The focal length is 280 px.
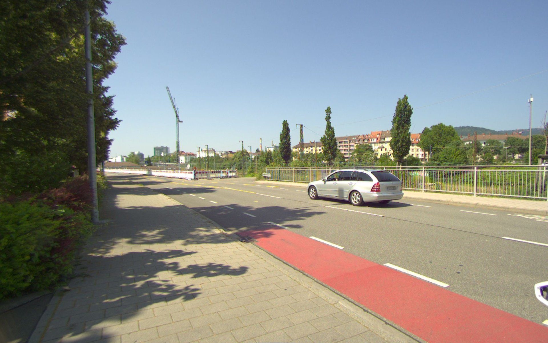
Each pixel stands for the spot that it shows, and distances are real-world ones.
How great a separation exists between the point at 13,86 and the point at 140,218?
3.75m

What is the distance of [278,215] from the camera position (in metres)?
8.18

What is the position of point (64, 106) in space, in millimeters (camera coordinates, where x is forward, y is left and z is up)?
(6585, 4959, 1504)

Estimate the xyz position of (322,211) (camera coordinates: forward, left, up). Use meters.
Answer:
(8.49, -1.39, -1.11)

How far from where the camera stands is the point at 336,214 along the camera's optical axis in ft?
26.0

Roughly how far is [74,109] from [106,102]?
38.2ft

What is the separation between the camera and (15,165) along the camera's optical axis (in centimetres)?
1078

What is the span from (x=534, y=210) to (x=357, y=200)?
5.24 meters

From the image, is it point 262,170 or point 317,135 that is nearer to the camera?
point 317,135

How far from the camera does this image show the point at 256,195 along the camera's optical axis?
13187 millimetres

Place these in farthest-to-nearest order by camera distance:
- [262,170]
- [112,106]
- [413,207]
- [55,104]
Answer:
[262,170] > [112,106] > [413,207] > [55,104]

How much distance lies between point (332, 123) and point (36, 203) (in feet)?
72.4

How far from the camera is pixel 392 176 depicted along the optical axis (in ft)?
31.8

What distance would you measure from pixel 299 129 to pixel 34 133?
54.9 m

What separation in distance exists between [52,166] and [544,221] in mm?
16896

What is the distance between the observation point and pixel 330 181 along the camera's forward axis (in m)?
11.9

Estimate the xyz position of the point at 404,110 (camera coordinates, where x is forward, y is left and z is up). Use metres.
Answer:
(17.60, -8.00, 3.81)

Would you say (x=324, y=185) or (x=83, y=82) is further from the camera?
(x=324, y=185)

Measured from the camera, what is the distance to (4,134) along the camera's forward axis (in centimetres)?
611

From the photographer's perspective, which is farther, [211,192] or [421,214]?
[211,192]

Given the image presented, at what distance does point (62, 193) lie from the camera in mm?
5251

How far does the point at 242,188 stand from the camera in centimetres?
1683

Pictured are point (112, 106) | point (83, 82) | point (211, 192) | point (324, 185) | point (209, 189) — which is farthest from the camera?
point (112, 106)
